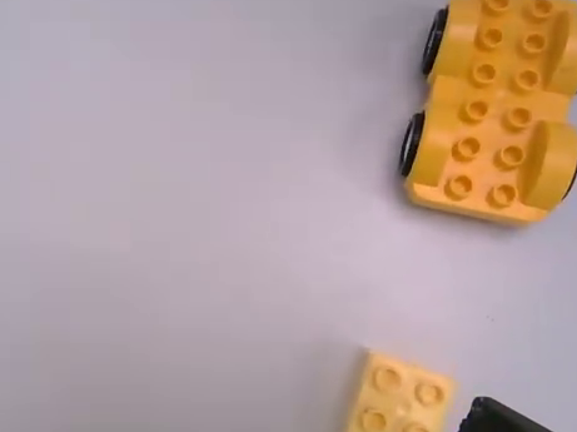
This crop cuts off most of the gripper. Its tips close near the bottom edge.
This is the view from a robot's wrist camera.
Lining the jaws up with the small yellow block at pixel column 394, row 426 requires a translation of 6 cm to the right and 7 cm down.
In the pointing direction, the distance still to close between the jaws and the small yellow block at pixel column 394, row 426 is 6 cm.
